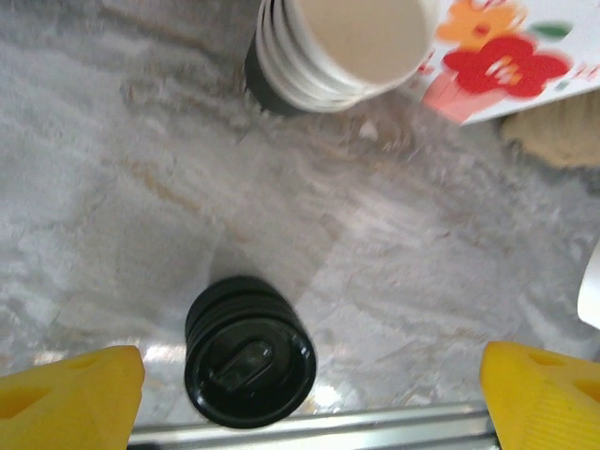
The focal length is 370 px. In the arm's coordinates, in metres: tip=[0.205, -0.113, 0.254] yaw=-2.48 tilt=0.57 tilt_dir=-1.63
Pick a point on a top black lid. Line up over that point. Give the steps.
Top black lid: pixel (250, 365)
Where the gripper would land: (200, 259)
Offset right in the image ≈ 0.028 m
Offset up in the image ≈ -0.073 m
Image right, in the arm's axes = (cos(yaw), sin(yaw)) = (cos(-2.48), sin(-2.48)) = (-0.789, -0.614)
Image up, in the arm's axes = (-sin(yaw), cos(yaw)) = (0.614, -0.789)
Move = offset right × image right + offset up × image up = 0.028 × (-0.789, -0.614) + (-0.073) × (0.614, -0.789) = (-0.067, 0.040) m
Target = tip + move = (0.205, -0.113) + (-0.067, 0.040) = (0.138, -0.073) m
Distance to move = √((-0.067)² + 0.040²) = 0.078 m
Lined up to begin with (within 0.02 m)? 0.078 ≥ 0.02, so no
